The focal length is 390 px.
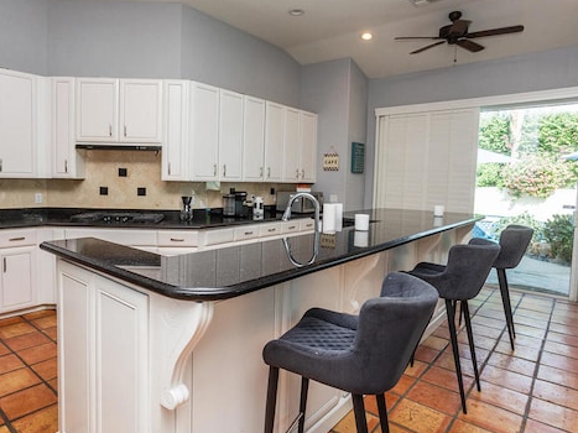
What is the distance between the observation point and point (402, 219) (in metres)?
3.26

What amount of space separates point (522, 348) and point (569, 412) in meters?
0.95

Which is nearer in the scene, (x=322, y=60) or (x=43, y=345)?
(x=43, y=345)

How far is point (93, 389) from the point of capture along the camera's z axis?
1424 mm

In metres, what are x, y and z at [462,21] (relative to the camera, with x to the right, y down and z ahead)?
(1.62, -1.85, 3.82)

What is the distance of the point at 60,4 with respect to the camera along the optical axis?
3.65 metres

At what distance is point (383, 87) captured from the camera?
5.68 metres

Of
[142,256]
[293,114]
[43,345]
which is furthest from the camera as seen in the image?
[293,114]

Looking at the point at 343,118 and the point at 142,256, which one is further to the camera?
the point at 343,118

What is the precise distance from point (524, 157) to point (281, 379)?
15.1ft

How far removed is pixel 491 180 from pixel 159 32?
14.3ft

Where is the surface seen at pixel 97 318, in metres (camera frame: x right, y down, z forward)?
(-0.72, 0.38, 1.39)

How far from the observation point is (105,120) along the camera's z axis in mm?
3630

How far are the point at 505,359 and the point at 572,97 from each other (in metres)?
3.09

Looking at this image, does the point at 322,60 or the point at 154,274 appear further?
the point at 322,60

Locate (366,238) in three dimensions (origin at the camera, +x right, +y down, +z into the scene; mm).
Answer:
(409, 115, 2135)

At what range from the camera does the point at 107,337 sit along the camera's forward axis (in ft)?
4.44

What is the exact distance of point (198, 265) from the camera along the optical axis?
1.33 m

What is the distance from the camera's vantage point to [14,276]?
3.17m

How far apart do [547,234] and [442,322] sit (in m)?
2.31

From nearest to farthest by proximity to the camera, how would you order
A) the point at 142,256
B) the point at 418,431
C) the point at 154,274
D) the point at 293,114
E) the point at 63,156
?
the point at 154,274, the point at 142,256, the point at 418,431, the point at 63,156, the point at 293,114

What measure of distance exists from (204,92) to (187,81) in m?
0.22

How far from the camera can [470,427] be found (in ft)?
7.20
